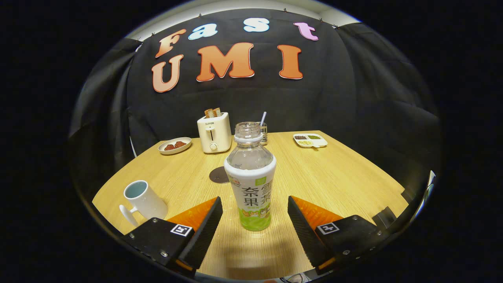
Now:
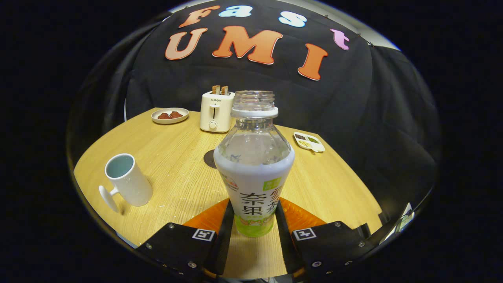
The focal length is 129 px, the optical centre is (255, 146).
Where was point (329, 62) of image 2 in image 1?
[306, 57]
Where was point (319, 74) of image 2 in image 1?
[300, 72]
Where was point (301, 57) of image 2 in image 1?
[277, 61]
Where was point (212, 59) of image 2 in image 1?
[198, 85]
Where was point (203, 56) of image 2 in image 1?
[189, 83]
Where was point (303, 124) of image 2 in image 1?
[303, 123]
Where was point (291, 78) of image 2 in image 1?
[276, 84]
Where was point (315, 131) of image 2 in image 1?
[316, 128]
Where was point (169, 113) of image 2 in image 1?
[173, 144]
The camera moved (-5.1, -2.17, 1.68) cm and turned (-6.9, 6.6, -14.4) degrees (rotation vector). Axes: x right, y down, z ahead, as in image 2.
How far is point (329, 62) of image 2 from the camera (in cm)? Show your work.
Same point in image 1: (306, 57)
Lens distortion: too large to triangulate
Depth by eye ≈ 50.6 cm
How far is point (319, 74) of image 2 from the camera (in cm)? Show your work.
Same point in image 1: (300, 72)
Lens distortion: too large to triangulate
Depth by eye ≈ 56.0 cm
